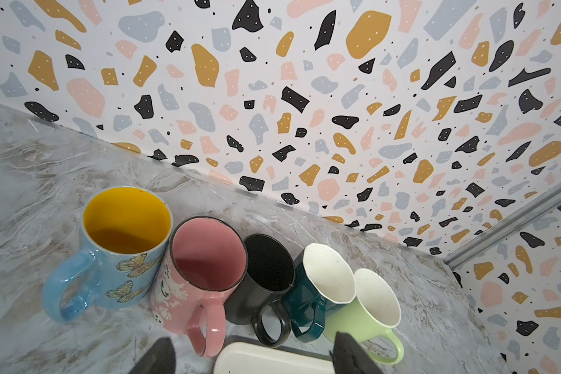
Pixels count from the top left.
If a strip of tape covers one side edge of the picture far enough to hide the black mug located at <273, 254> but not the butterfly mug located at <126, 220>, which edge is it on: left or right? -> Right
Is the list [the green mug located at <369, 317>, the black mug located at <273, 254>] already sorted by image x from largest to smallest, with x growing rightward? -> Yes
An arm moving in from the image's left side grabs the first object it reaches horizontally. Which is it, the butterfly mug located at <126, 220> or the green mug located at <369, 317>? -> The butterfly mug
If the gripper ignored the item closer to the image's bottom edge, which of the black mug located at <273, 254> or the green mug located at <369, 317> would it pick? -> The black mug
